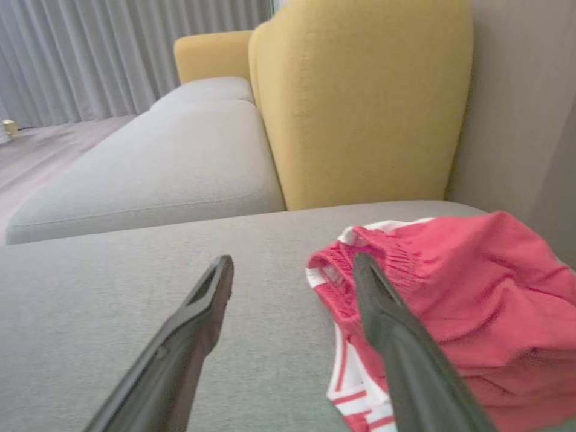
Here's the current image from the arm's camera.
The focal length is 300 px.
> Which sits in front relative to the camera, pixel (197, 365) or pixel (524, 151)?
pixel (197, 365)
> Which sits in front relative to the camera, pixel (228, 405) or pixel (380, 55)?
pixel (228, 405)
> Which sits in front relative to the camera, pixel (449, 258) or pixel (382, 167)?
pixel (449, 258)
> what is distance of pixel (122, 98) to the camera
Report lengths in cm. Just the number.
341.9
